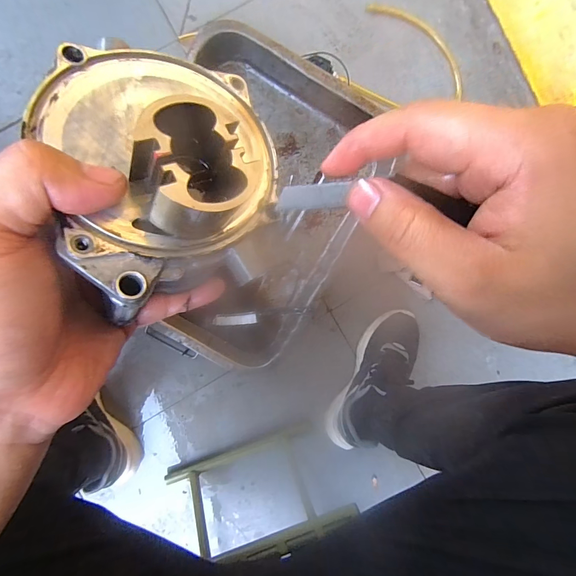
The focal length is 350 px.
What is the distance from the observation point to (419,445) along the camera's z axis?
1.532 feet

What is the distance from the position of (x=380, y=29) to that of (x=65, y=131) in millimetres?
776

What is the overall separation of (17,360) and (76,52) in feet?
0.417

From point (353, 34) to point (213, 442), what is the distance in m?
0.849

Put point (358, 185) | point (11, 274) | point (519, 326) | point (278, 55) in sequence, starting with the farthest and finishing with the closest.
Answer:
point (278, 55), point (358, 185), point (519, 326), point (11, 274)

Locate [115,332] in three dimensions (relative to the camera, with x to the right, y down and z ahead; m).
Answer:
(-0.087, 0.023, 0.167)

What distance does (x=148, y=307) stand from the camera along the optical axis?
0.184 metres

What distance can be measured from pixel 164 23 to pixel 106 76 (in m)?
0.660

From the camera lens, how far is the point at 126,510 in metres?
0.635

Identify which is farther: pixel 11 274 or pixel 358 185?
pixel 358 185

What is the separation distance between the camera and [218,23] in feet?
1.746

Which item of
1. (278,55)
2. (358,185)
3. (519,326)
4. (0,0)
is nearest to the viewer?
(519,326)

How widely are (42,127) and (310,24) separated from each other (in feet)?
2.405

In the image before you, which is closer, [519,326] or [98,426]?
[519,326]

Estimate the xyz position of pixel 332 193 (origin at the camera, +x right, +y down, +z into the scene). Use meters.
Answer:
(0.019, -0.043, 0.161)

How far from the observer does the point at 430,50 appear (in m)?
0.710

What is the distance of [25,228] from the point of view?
108 mm

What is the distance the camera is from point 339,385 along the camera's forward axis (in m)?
0.713

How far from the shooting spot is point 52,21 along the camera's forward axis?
1.989ft

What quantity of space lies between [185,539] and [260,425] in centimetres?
26.5

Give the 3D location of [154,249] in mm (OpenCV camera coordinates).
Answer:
(-55, -15, 139)

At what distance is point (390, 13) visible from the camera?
27.87 inches

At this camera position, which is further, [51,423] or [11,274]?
[51,423]
